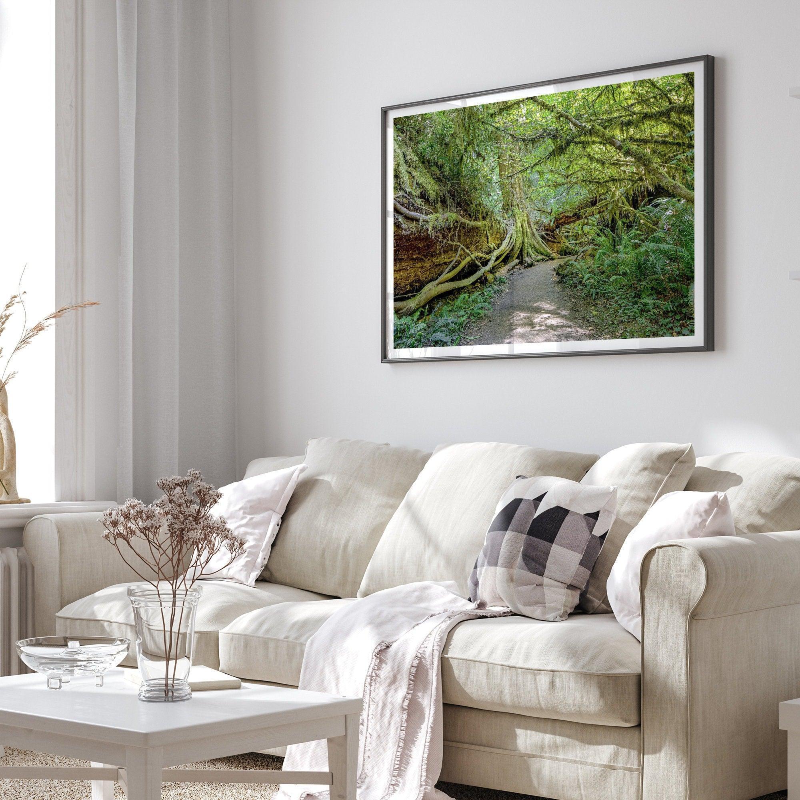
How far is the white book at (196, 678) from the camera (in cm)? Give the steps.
Edge pixels: (125, 679), (239, 679)
Physical size ≈ 22.6 cm
Size in pixels = 239 − 125 = 114 px
Focal length ≈ 1140 px
Depth = focal length × physical size ÷ size in pixels = 1140 × 22.6 ÷ 114 = 226.0 cm
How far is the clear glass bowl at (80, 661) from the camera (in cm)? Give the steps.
Edge pixels: (18, 653), (127, 653)
Physical size ≈ 21.5 cm
Size in pixels = 127 − 18 = 109 px
Depth = focal length × physical size ÷ size in pixels = 1140 × 21.5 ÷ 109 = 224.9 cm
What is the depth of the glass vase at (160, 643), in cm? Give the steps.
Edge pixels: (164, 587), (159, 701)
Physical size ≈ 20.9 cm
Size in pixels = √((164 − 159)² + (701 − 587)²) = 114 px
Depth = focal length × physical size ÷ size in pixels = 1140 × 20.9 ÷ 114 = 209.0 cm
